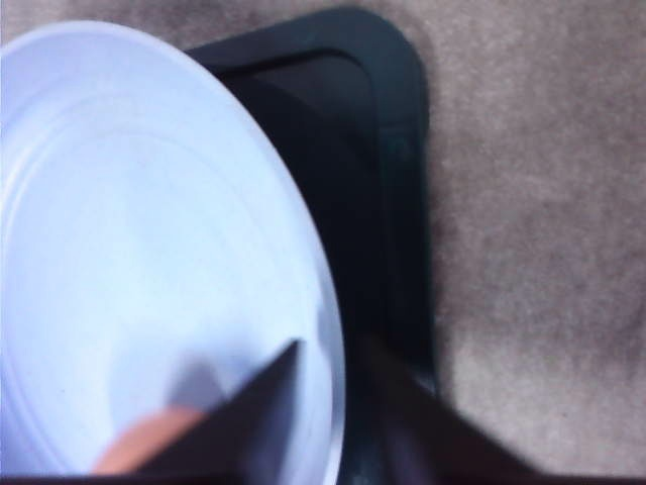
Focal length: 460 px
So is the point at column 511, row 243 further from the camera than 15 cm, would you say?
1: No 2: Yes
1
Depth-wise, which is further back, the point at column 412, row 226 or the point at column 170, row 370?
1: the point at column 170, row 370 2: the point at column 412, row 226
1
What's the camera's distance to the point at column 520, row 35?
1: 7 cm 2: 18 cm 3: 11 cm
3
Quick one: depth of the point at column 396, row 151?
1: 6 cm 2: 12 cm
2
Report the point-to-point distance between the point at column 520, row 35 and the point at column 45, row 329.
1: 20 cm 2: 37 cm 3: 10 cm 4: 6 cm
1
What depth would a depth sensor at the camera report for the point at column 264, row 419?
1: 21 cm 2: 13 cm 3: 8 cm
3
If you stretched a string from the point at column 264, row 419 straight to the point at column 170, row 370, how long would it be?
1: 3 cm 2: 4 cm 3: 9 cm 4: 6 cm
3
